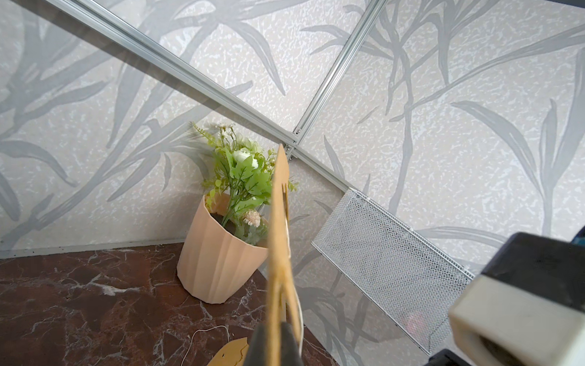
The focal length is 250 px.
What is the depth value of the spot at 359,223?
That's 66.8 cm.
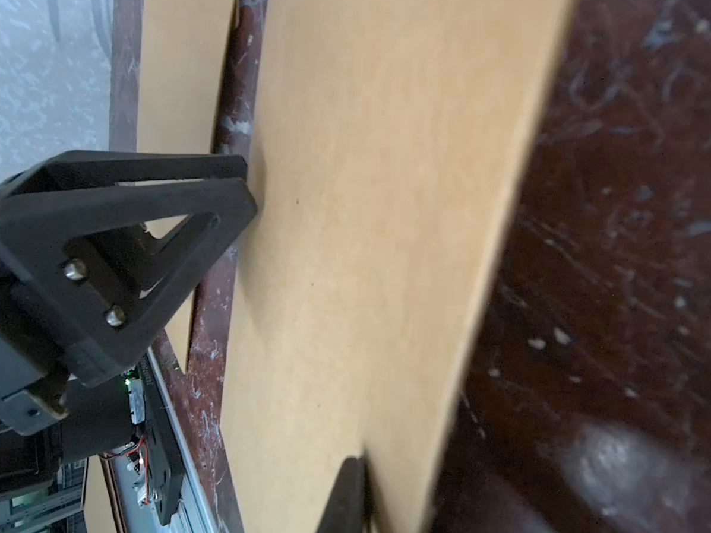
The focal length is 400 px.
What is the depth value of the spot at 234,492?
That's 24.5 cm.
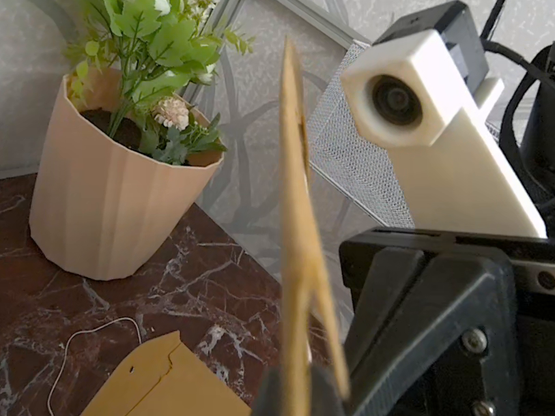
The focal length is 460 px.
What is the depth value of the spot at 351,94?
That's 15.5 cm.
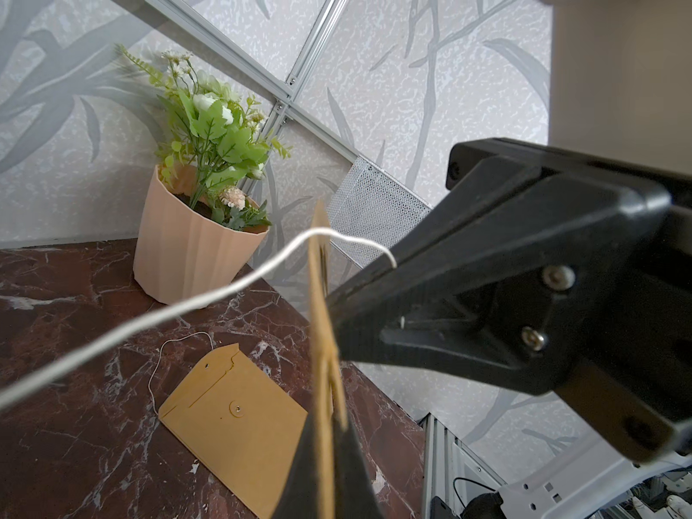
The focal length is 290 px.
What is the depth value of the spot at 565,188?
That's 8.1 cm.
